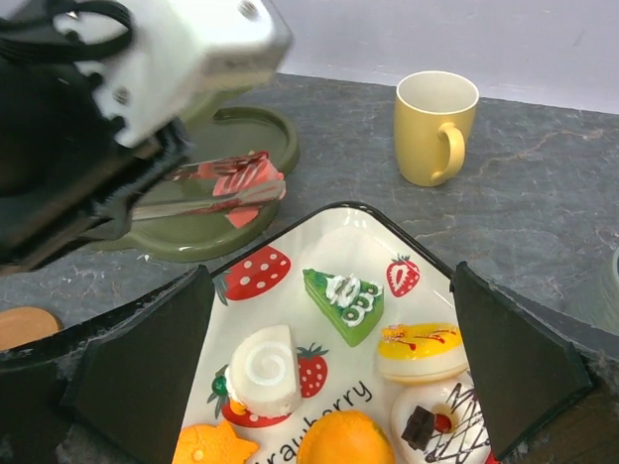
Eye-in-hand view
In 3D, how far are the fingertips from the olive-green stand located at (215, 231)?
about 0.305 meters

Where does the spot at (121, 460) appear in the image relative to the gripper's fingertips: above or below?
below

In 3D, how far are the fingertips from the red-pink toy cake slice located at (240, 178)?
about 0.213 meters

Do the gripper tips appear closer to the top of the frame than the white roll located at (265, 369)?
yes

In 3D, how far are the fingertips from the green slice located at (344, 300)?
about 0.191 meters

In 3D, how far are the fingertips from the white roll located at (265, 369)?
about 0.181 meters

